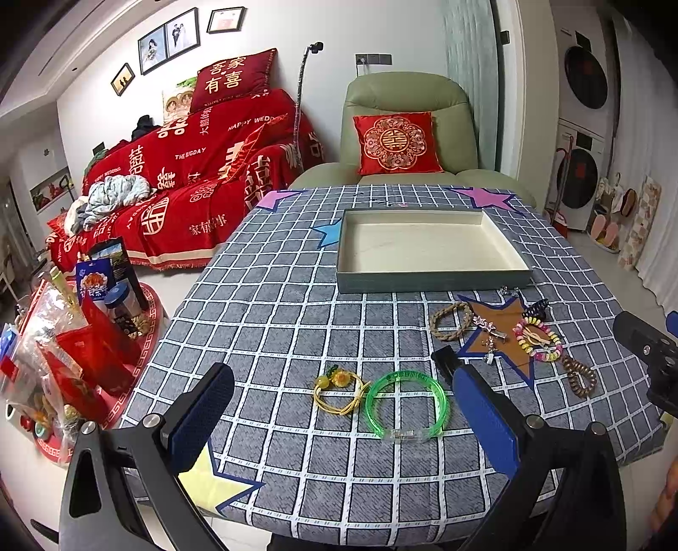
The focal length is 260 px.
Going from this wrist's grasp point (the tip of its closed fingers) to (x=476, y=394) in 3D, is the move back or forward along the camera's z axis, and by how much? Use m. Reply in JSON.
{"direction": "back", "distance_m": 0.047}

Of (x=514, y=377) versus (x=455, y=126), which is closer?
(x=514, y=377)

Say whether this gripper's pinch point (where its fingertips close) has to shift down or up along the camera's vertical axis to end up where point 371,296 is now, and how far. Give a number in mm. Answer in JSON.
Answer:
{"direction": "up", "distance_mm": 26}

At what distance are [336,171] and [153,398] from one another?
3.495ft

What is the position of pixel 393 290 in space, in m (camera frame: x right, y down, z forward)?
(0.068, 0.000, 0.346)

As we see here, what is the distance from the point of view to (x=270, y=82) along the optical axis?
1.412m

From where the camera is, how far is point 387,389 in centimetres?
24.3

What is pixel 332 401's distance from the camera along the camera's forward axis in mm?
238

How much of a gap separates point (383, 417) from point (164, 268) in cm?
166.3

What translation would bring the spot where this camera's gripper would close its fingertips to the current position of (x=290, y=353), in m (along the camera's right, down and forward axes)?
(-0.058, 0.037, 0.157)

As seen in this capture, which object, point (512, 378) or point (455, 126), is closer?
point (512, 378)

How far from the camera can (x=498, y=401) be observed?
0.074 m

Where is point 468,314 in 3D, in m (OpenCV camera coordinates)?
(0.154, 0.029, 0.294)

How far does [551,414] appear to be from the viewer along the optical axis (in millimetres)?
184

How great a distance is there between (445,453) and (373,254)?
1.015ft

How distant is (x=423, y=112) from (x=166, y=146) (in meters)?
1.844

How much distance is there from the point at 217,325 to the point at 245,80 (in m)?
1.804

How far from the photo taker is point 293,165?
1092 millimetres

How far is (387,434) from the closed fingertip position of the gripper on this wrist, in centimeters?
12.2

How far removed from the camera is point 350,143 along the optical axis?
4.192 feet

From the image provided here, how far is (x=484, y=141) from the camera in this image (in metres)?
1.167

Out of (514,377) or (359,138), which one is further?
(359,138)

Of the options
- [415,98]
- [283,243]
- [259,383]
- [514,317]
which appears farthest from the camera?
[415,98]

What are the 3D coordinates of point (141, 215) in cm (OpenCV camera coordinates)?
(-123.7, -46.2, 121.2)

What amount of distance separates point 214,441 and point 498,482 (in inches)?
10.54

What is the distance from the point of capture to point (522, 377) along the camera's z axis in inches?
8.90

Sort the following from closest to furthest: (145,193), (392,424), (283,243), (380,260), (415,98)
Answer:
1. (392,424)
2. (380,260)
3. (283,243)
4. (415,98)
5. (145,193)
